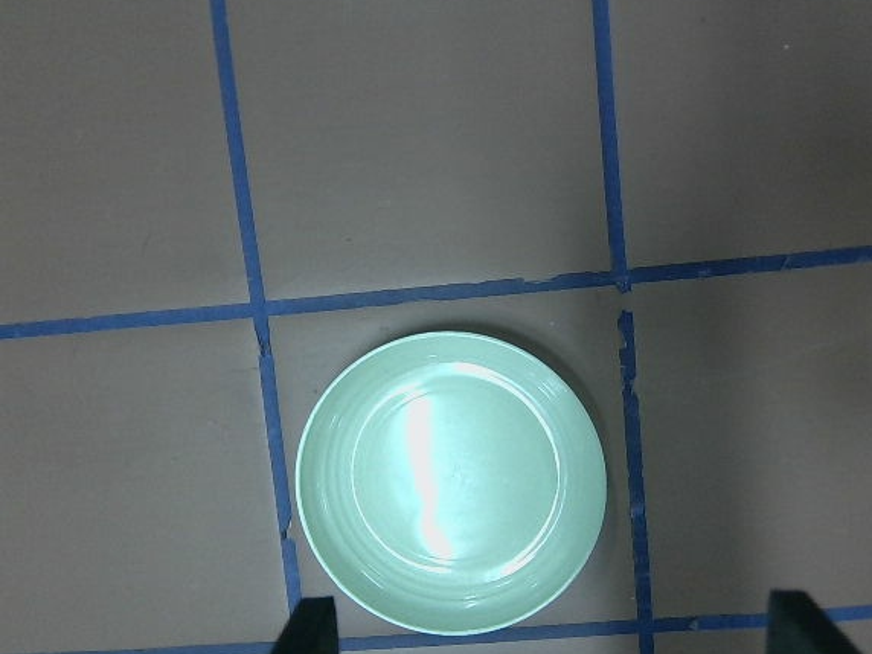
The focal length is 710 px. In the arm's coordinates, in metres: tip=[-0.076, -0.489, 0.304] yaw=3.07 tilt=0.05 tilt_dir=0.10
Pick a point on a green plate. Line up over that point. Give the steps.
Green plate: at (453, 480)
Going straight down, the gripper lands at: (535, 389)
Gap right in the image ≈ -0.057 m
Gap up in the image ≈ -0.063 m
Image right, in the arm's axes = (cos(yaw), sin(yaw)) = (cos(3.07), sin(3.07)) = (-0.997, 0.072)
Image up, in the arm's axes = (-sin(yaw), cos(yaw)) = (-0.072, -0.997)
Move = gap right × image right + gap up × image up = -0.057 × (-0.997, 0.072) + (-0.063) × (-0.072, -0.997) = (0.061, 0.059) m
Target = tip + move = (-0.076, -0.489) + (0.061, 0.059) = (-0.015, -0.430) m
Length of the move = √(0.061² + 0.059²) = 0.085 m
Lined up to begin with (within 0.02 m)? 0.085 ≥ 0.02, so no
